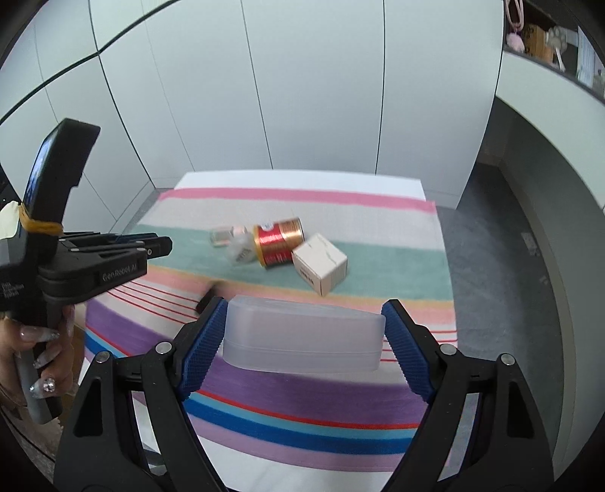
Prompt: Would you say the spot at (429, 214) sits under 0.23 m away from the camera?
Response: no

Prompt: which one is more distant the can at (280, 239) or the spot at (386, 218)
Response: the spot at (386, 218)

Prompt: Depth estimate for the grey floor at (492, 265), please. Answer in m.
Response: roughly 0.751 m

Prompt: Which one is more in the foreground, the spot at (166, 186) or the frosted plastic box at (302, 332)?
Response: the frosted plastic box at (302, 332)

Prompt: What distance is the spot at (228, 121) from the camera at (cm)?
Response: roughly 87.5 cm

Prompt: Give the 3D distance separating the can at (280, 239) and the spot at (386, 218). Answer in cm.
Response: roughly 18.4 cm

